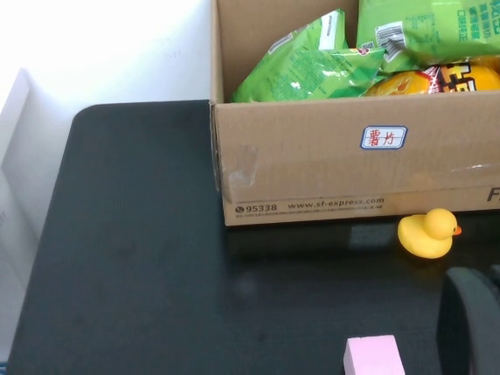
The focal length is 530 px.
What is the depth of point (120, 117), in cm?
64.5
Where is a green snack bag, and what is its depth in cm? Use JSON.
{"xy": [309, 65], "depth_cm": 47.9}
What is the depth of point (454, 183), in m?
0.50
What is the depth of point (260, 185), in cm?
47.5
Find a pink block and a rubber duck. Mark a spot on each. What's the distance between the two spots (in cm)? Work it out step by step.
Pink block: pixel (370, 355), depth ~ 39.6 cm
Rubber duck: pixel (424, 234), depth ~ 49.4 cm
Offset across the image ~ 10.4 cm
Depth offset = 49.4 - 39.6 = 9.8 cm
Distance = sqrt(offset across the image**2 + depth offset**2) = sqrt(10.4**2 + 9.8**2) = 14.3 cm
